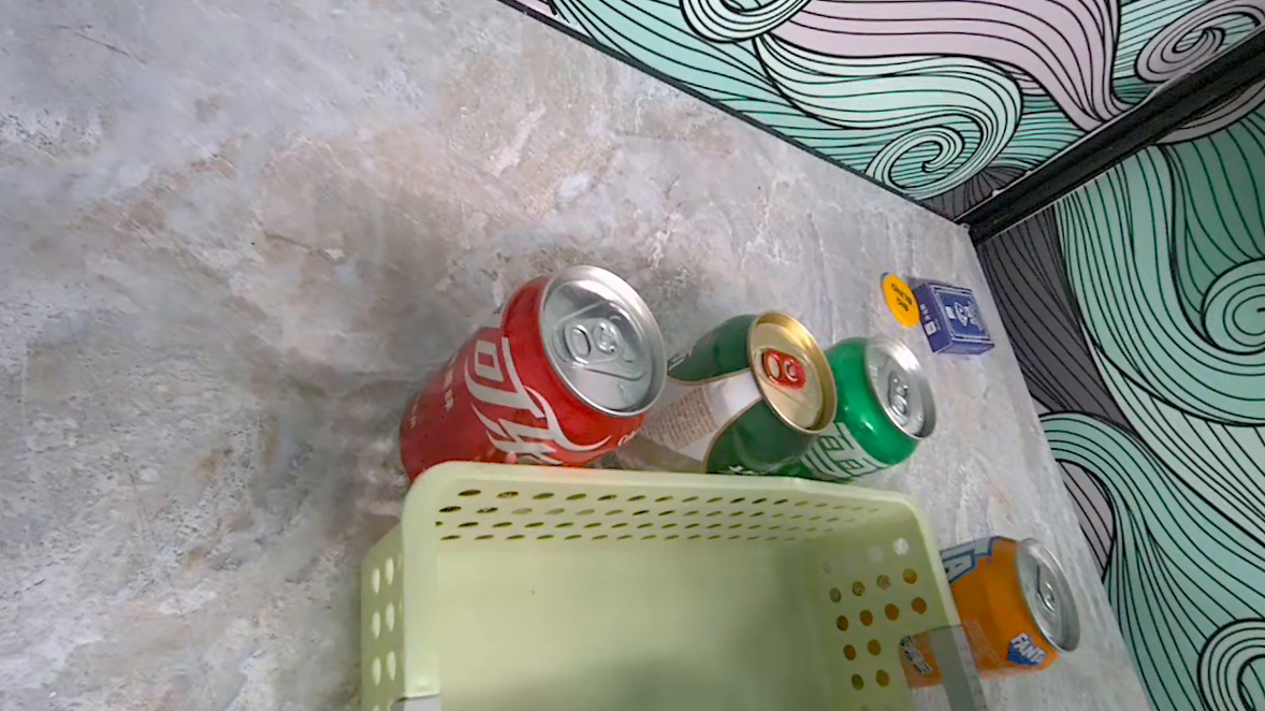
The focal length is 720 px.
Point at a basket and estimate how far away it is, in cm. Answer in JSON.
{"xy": [658, 626], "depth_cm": 35.6}
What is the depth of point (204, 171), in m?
0.312
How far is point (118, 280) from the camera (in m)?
0.275
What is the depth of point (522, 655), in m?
0.309
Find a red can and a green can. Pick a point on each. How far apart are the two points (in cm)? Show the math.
Red can: pixel (551, 385), depth ≈ 23.8 cm
Green can: pixel (881, 380), depth ≈ 35.3 cm
Gap in the image plane ≈ 15.4 cm
Depth gap = 35.3 - 23.8 = 11.5 cm
Distance = √(gap in the image plane² + depth gap²) = √(15.4² + 11.5²) = 19.2 cm
